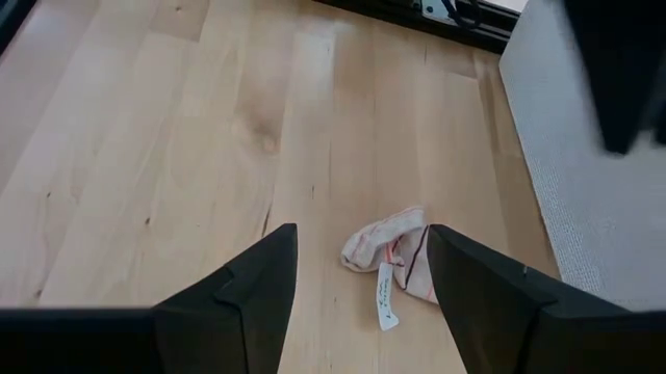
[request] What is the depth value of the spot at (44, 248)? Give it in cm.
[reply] 23.2 centimeters, roughly.
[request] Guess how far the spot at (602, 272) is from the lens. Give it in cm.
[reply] 26.1 centimeters or so.
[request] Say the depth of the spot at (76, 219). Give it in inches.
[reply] I'd say 9.6 inches.
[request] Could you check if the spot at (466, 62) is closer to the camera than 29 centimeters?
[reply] no
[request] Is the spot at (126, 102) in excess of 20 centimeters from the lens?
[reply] yes
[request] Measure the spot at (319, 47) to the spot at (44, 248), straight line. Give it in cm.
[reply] Straight line: 31.3 centimeters.
